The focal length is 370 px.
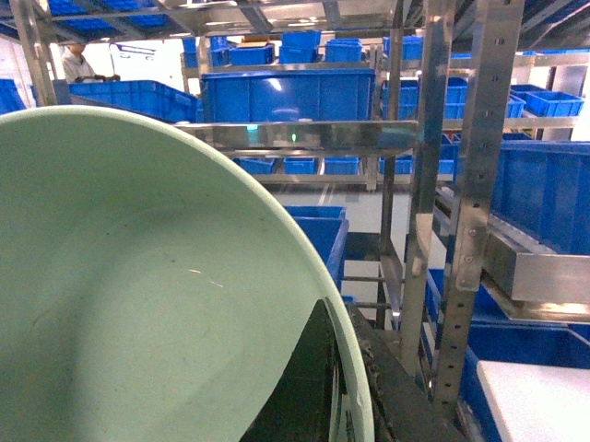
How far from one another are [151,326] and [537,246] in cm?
65.9

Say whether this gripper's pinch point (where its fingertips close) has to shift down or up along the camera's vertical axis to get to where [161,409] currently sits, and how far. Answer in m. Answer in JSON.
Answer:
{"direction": "down", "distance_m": 0.032}

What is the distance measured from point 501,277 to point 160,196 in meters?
0.640

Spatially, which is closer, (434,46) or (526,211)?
(434,46)

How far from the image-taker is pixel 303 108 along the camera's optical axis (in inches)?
41.22

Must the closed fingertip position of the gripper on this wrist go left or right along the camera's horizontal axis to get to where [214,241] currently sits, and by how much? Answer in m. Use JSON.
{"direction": "left", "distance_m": 0.034}

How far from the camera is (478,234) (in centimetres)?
66.8

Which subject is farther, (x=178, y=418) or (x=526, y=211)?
(x=526, y=211)

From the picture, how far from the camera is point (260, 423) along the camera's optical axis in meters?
0.060

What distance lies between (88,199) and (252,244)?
4.9cm

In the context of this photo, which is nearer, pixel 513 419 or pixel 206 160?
pixel 206 160

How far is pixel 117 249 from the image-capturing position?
114 millimetres

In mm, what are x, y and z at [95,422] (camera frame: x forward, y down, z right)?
(112, 59, -63)

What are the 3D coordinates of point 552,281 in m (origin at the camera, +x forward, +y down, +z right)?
(0.549, 0.079, 0.376)

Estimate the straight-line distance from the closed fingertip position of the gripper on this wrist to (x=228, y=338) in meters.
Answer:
0.033

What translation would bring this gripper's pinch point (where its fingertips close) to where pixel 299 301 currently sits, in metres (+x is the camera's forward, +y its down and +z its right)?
(-0.010, -0.005, -0.010)

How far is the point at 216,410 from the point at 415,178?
0.602 m

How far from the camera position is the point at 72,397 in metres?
0.114

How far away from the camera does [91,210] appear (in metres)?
0.107

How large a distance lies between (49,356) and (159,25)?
1.453 m

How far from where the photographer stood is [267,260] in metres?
0.092

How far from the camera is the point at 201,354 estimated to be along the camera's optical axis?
0.363 ft

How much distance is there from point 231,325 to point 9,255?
67mm

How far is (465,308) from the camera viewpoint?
0.737 m

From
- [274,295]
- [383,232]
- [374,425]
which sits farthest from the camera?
[383,232]

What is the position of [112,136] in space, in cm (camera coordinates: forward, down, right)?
(7.1, -1.8, -3.7)

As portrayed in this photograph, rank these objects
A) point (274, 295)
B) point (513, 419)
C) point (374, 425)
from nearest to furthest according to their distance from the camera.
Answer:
1. point (374, 425)
2. point (274, 295)
3. point (513, 419)
